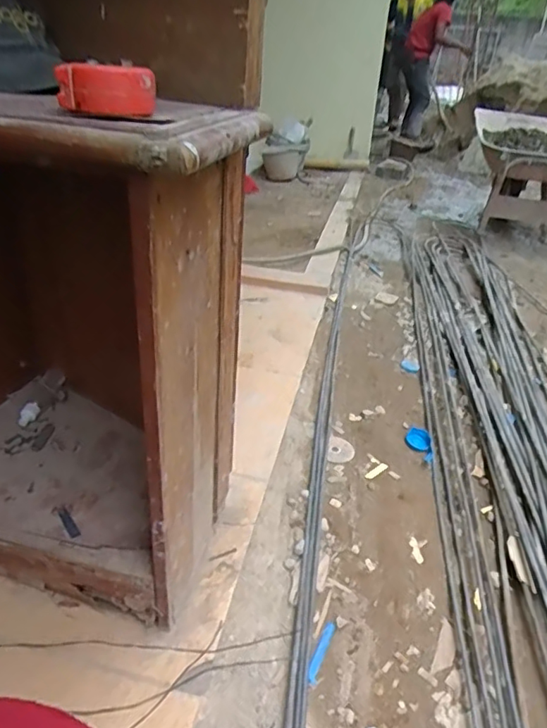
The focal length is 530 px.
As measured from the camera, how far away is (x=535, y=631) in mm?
832

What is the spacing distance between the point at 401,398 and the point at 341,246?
1.063 m

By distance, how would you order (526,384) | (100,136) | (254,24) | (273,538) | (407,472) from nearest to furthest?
(100,136)
(254,24)
(273,538)
(407,472)
(526,384)

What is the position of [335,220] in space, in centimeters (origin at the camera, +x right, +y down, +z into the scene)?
(29.2, -67.2, 246.2)

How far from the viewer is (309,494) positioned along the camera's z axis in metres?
1.016

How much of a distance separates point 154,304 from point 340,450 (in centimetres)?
76.5

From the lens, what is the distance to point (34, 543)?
2.373ft

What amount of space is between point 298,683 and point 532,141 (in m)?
2.559

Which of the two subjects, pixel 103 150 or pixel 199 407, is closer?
pixel 103 150

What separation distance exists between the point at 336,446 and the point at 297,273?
0.895 metres

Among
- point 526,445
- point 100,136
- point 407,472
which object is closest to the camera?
point 100,136

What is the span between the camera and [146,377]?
51.2cm

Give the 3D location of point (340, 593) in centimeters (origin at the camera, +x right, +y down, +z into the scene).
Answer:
(11.0, 37.9, 86.7)

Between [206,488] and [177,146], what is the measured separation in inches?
21.10

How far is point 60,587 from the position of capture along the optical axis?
75.5 cm

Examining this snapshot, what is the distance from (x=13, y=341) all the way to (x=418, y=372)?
100.0cm

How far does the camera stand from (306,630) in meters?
0.801

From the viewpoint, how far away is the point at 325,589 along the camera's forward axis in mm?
871

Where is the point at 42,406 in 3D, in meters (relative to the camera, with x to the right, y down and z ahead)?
(-0.428, 0.079, 0.973)

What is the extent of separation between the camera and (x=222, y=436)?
0.824 m

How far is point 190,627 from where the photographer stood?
0.733m

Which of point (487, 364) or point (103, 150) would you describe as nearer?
point (103, 150)

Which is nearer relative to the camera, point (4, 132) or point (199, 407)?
point (4, 132)
